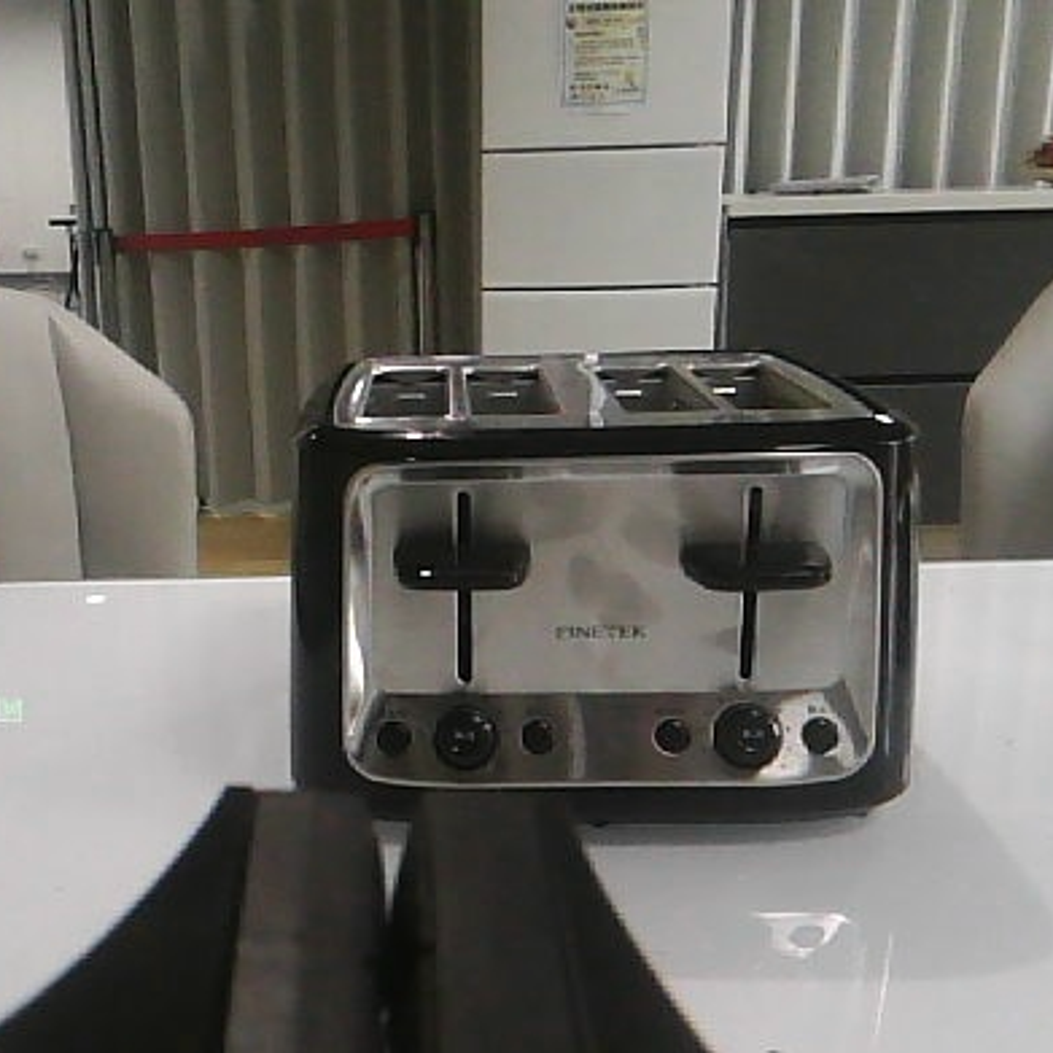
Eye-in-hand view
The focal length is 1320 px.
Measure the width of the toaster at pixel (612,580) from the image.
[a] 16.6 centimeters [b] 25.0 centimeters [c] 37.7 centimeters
b
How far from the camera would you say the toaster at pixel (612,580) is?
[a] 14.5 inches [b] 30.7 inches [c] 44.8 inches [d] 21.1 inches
d
